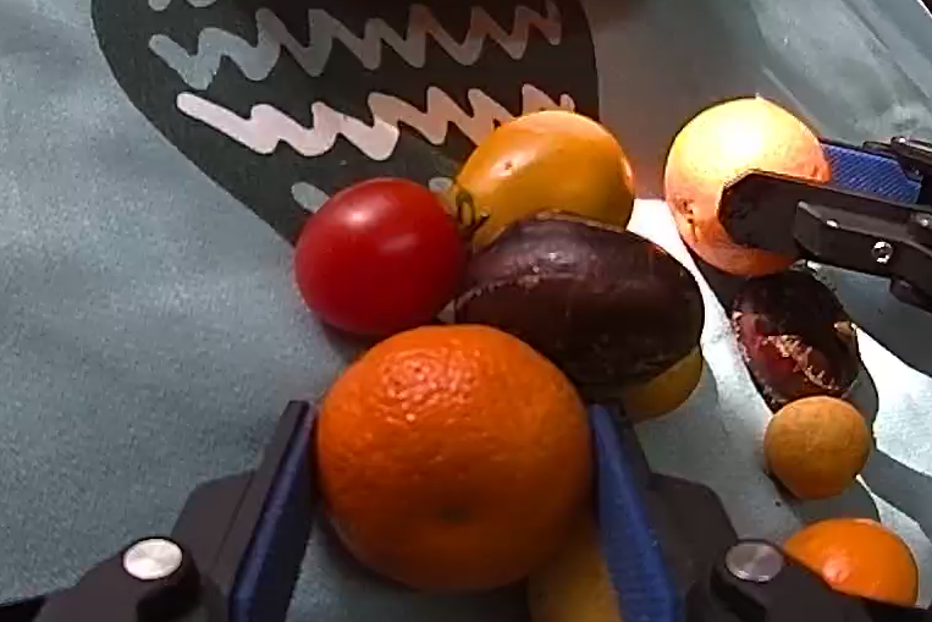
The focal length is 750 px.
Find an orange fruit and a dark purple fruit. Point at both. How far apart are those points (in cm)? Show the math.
Orange fruit: at (453, 452), depth ≈ 10.1 cm
Dark purple fruit: at (596, 297), depth ≈ 11.8 cm
Difference across the image ≈ 3.0 cm
Depth difference = 11.8 − 10.1 = 1.7 cm
Distance = √(difference across the image² + depth difference²) = √(3.0² + 1.7²) = 3.4 cm
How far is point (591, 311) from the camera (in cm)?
11.8
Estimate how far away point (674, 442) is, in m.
0.165
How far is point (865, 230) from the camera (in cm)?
14.6
